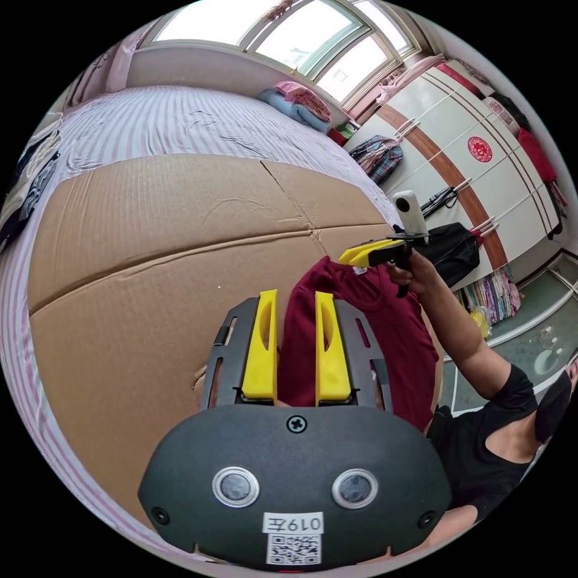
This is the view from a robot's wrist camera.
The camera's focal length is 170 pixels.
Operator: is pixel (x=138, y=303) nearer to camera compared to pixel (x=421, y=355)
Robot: yep
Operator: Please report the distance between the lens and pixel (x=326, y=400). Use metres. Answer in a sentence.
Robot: Pixel (x=326, y=400) sits about 0.063 m away.
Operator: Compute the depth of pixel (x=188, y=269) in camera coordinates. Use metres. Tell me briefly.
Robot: Somewhere near 0.207 m.
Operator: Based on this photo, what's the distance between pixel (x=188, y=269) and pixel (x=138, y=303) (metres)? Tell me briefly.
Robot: Close to 0.080 m.
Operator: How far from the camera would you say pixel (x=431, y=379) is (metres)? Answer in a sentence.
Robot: It's roughly 0.493 m from the lens.
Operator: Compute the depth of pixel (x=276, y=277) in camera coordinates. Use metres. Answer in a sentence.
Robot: The depth is 0.284 m.
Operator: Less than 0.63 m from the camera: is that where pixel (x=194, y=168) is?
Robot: yep
